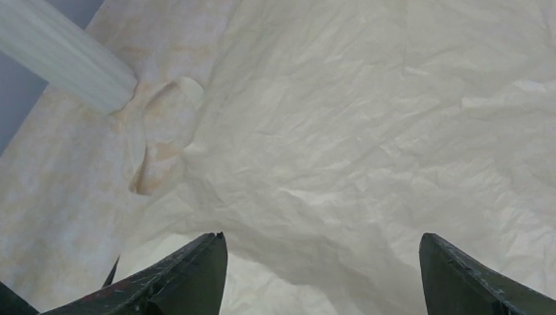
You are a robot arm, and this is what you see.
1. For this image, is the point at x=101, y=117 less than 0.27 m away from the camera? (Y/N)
N
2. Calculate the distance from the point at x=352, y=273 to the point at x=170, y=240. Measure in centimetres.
about 18 cm
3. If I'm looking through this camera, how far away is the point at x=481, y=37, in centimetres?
about 42 cm
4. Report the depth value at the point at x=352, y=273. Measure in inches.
about 15 in
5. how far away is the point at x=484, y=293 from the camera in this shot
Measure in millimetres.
about 84 mm
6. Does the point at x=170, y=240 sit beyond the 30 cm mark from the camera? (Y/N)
Y
